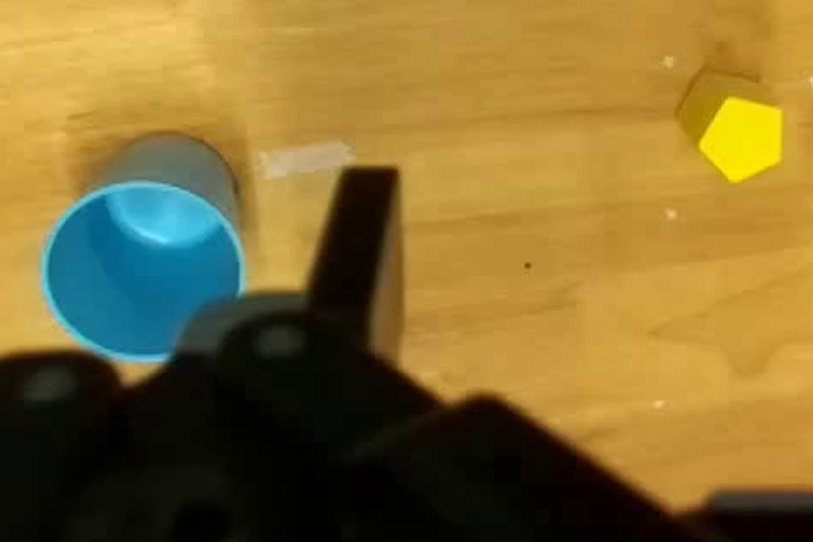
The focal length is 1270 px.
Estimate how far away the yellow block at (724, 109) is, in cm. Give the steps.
Actual size ≈ 5.1 cm
Edges: (700, 77), (768, 168)
Size in the image = √((768 − 700)² + (168 − 77)²) = 114 px
Distance = focal length × actual size ÷ size in the image = 1270 × 5.1 ÷ 114 = 56.8 cm
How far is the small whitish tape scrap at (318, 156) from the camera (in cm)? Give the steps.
Actual size ≈ 4.2 cm
Edges: (260, 166), (354, 151)
Size in the image = √((354 − 260)² + (166 − 151)²) = 95 px
Distance = focal length × actual size ÷ size in the image = 1270 × 4.2 ÷ 95 = 56.1 cm
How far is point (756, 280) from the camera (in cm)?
62.0
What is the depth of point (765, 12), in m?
0.58
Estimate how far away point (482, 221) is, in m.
0.59
